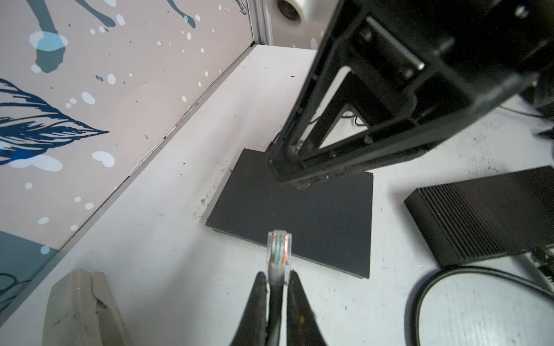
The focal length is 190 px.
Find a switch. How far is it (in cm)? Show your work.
Position in the image: (300, 216)
Edge pixels: (227, 180), (371, 227)
Apparent span = sqrt((371 - 227)^2 + (227 - 180)^2) = 151 px
Physical span ≈ 15.9 cm
Depth = focal length * physical span / apparent span = 190 * 15.9 / 151 = 20.0 cm
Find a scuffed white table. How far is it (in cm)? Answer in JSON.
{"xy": [179, 239], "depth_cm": 22.1}
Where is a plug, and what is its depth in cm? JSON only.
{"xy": [278, 255], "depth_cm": 9.4}
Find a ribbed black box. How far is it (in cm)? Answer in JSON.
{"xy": [479, 216], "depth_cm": 17.8}
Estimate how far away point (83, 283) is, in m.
0.176
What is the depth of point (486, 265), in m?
0.177
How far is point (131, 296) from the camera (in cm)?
19.2
